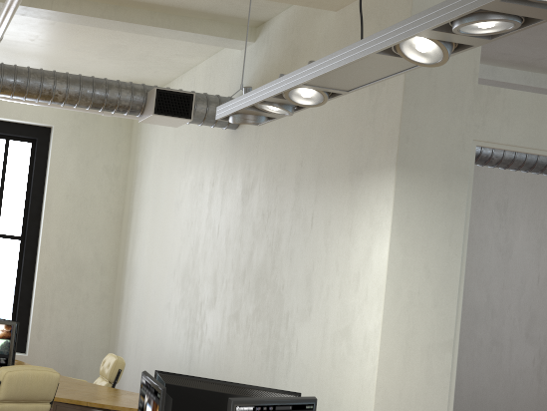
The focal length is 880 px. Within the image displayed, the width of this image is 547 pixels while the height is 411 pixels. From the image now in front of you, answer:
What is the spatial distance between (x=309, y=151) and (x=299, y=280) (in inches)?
42.2

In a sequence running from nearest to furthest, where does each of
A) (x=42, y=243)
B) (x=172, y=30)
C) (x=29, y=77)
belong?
(x=29, y=77) → (x=172, y=30) → (x=42, y=243)

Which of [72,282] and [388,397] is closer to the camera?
[388,397]

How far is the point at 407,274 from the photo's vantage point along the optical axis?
6.49 metres

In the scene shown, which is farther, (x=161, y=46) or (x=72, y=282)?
(x=72, y=282)

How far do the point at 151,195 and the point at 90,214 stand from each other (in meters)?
1.44

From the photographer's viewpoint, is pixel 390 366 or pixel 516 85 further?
pixel 516 85

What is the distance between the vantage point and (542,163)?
34.4ft

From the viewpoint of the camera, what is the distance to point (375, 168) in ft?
22.1

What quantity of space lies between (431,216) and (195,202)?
3.92 metres

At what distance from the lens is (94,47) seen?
10.0 m

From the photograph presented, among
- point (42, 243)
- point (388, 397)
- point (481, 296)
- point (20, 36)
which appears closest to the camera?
point (388, 397)

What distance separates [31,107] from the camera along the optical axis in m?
12.3

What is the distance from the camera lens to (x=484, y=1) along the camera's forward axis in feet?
11.6

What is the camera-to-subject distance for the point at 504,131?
6863 mm

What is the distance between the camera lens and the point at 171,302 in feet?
33.8

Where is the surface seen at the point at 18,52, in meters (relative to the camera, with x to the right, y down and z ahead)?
(-2.99, -1.87, 10.38)

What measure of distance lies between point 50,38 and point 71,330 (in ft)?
14.8

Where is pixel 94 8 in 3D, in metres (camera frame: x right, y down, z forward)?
(-1.67, -1.90, 8.43)

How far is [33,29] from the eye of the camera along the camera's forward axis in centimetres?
941

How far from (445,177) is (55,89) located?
3.70m

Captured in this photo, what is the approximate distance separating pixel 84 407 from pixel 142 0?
12.5ft

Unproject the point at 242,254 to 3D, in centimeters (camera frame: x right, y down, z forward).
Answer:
(-29, 47, 865)
